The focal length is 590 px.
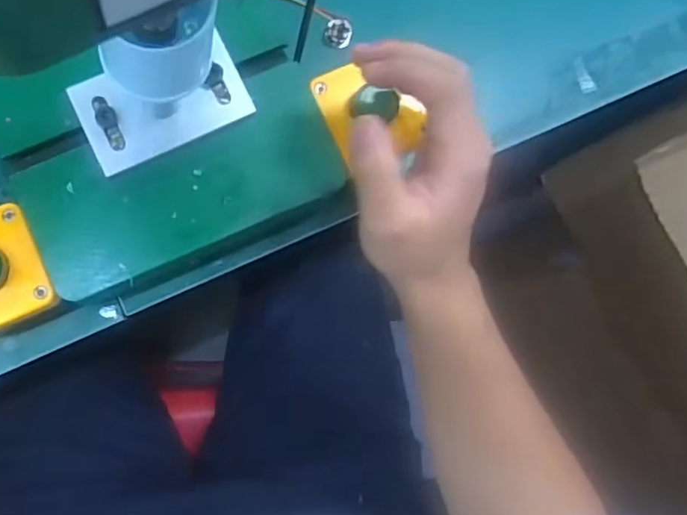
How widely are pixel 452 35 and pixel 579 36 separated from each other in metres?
0.101

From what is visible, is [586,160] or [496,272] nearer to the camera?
[586,160]

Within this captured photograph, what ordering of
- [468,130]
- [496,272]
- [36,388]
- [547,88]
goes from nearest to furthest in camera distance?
[468,130]
[547,88]
[36,388]
[496,272]

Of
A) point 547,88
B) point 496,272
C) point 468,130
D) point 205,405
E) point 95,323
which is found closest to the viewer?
point 468,130

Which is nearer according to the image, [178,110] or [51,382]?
[178,110]

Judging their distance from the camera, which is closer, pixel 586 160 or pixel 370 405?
pixel 370 405

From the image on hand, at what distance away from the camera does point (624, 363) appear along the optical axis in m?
0.826

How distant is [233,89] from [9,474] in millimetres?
444

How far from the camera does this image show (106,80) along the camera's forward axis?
0.331 meters

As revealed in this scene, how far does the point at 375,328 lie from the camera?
0.553 m

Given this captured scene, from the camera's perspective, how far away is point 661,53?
0.525 metres

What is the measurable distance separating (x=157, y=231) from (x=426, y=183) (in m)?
0.154

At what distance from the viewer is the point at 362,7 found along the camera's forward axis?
1.531ft

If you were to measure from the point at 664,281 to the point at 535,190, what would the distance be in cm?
32.4

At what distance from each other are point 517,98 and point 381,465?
1.054ft

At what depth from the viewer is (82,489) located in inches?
21.60

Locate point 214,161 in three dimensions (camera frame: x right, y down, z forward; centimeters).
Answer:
(-7.9, -5.9, 35.0)

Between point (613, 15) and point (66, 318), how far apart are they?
0.490 meters

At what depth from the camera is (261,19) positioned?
37.3cm

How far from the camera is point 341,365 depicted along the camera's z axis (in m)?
0.564

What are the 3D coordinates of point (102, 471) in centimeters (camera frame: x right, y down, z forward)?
(-23.8, 21.2, 55.7)

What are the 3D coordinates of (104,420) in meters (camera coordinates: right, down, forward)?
(-0.241, 0.165, 0.567)

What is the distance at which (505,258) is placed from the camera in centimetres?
90.5
